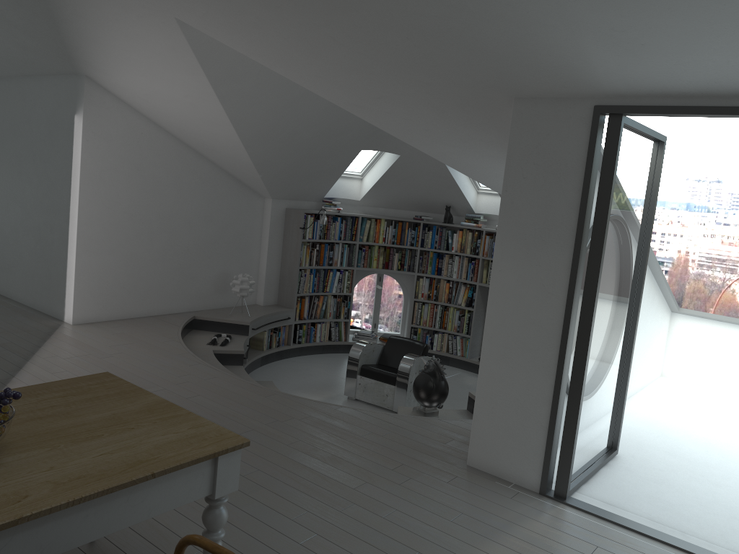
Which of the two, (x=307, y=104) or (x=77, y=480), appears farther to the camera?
(x=307, y=104)

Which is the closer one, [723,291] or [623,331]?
[623,331]

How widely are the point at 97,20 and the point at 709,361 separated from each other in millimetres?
6865

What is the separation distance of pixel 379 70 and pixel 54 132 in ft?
14.3

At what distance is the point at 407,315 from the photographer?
32.5 ft

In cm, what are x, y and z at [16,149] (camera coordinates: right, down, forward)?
(-413, -127, 749)

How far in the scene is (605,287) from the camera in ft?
75.9

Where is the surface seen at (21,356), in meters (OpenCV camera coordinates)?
(-3.05, 0.87, 5.60)

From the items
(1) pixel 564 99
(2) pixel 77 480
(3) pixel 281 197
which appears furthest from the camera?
(3) pixel 281 197

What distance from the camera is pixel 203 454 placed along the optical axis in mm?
2286

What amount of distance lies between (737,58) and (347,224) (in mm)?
6502

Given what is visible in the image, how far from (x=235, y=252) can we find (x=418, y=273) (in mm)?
2707

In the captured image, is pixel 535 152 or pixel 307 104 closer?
pixel 535 152

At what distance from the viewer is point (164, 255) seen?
24.9 feet

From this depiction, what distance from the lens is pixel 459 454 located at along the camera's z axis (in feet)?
14.7

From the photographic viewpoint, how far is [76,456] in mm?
2164

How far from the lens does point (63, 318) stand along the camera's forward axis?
22.7ft

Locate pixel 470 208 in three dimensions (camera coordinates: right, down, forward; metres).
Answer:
(1.45, -0.70, 9.20)

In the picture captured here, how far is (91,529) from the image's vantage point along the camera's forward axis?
200 cm

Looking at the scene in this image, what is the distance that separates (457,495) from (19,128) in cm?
653

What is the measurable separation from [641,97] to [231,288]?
5735 mm

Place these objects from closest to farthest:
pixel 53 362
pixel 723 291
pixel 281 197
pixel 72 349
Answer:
pixel 53 362 < pixel 72 349 < pixel 281 197 < pixel 723 291

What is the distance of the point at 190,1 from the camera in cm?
434
